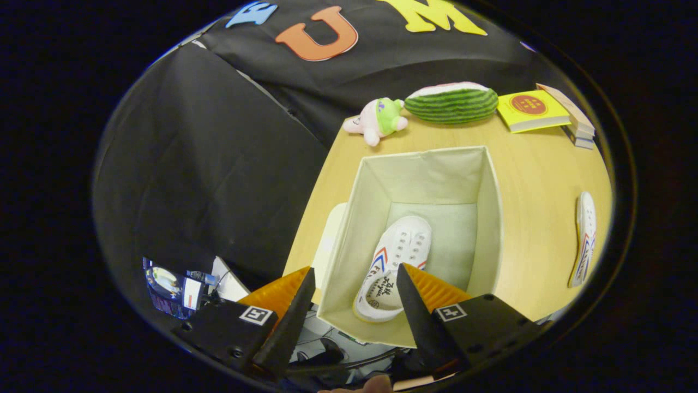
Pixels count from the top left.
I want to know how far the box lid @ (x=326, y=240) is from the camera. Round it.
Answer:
18 inches.
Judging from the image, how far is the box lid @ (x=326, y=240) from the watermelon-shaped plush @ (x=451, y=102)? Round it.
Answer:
22 inches.
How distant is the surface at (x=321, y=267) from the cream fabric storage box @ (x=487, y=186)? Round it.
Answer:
16 inches.
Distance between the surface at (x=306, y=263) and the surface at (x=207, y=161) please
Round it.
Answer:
24 inches.
